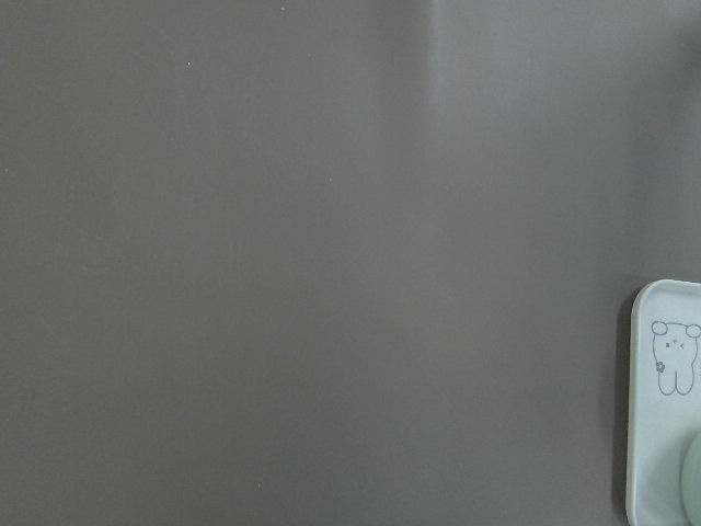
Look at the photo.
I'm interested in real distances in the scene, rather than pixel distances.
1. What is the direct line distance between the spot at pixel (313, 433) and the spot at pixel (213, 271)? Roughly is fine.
13cm
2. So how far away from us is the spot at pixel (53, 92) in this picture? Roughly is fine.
31cm
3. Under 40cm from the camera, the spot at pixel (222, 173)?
Yep
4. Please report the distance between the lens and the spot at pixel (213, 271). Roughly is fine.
33cm
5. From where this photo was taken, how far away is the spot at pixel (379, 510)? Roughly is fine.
35cm
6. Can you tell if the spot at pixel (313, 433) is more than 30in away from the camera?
Nope
